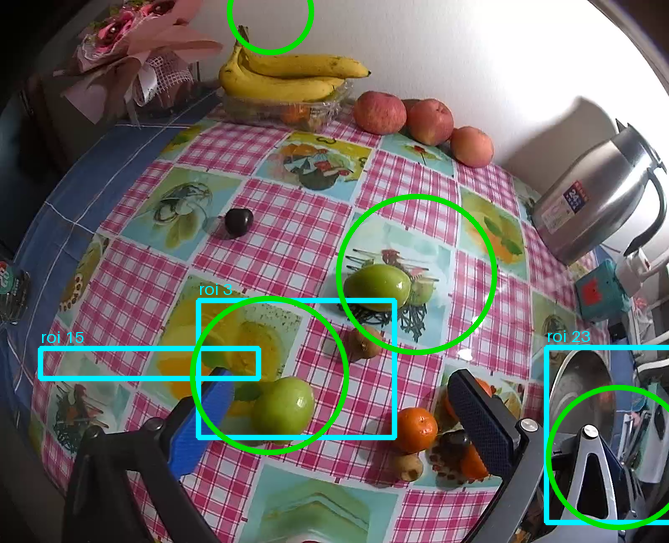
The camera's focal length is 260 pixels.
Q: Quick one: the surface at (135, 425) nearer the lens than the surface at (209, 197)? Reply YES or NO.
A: YES.
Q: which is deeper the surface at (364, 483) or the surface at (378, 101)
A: The surface at (378, 101).
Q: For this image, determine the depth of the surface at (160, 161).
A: Roughly 0.255 metres.
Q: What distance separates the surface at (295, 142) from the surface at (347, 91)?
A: Roughly 0.125 metres.
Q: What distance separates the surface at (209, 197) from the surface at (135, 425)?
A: Roughly 0.240 metres.
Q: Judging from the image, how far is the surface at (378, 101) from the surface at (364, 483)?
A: Roughly 0.434 metres.
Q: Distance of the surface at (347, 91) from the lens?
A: Roughly 0.297 metres.
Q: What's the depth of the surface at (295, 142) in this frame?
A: Roughly 0.293 metres.
